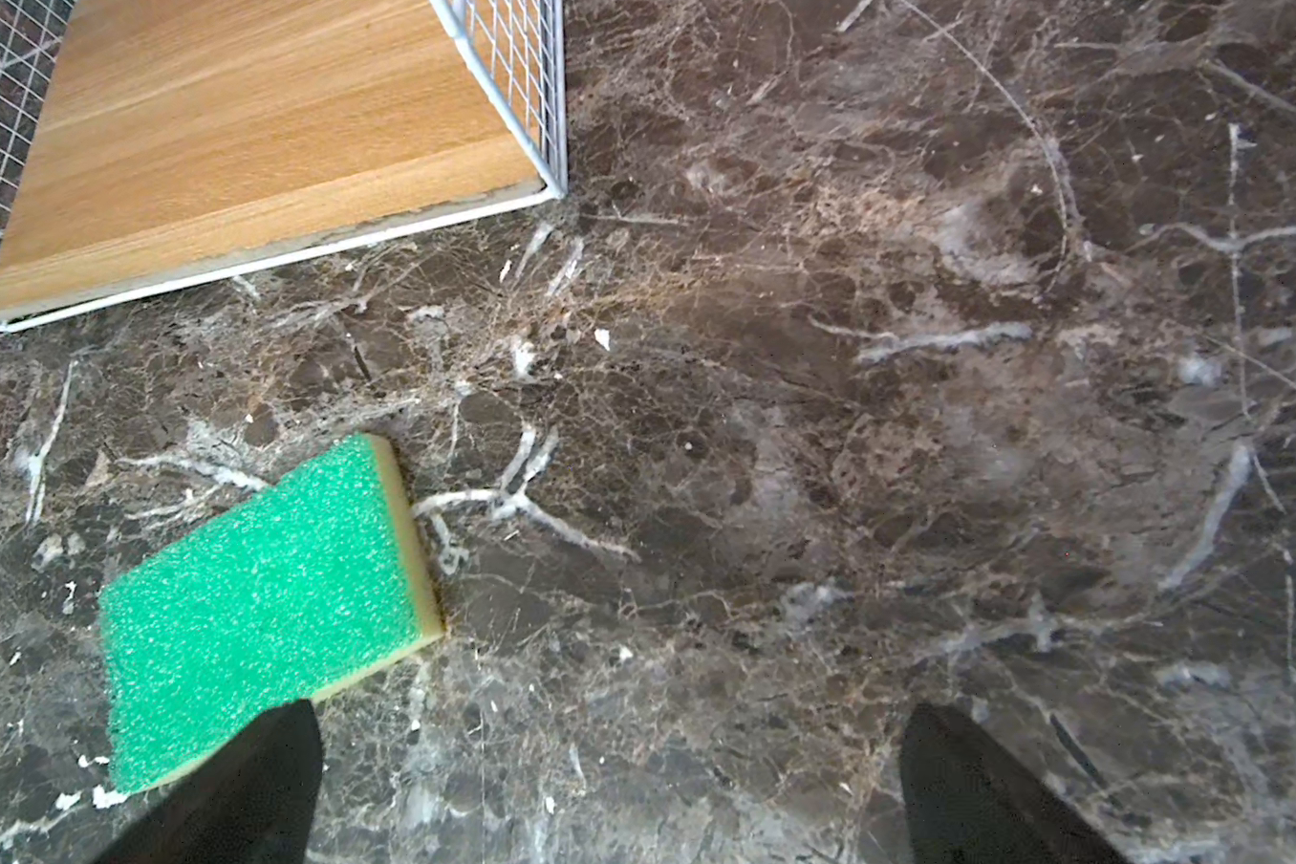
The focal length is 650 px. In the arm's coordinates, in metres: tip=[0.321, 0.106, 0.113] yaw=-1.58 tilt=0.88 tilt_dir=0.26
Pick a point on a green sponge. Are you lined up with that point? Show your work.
Green sponge: at (291, 597)
Spot straight below the gripper: (708, 697)
Offset right in the image ≈ -0.133 m
Offset up in the image ≈ 0.027 m
Image right, in the arm's axes = (cos(yaw), sin(yaw)) = (cos(-1.58), sin(-1.58)) = (-0.009, -1.000)
Image up, in the arm's axes = (-sin(yaw), cos(yaw)) = (1.000, -0.009)
Move = offset right * image right + offset up * image up = -0.133 * (-0.009, -1.000) + 0.027 * (1.000, -0.009) = (0.028, 0.133) m
New position = tip + move = (0.321, 0.106) + (0.028, 0.133) = (0.349, 0.239) m
Length of the move = sqrt(0.028^2 + 0.133^2) = 0.136 m
Lined up (within 0.02 m)? 0.136 >= 0.02, so no
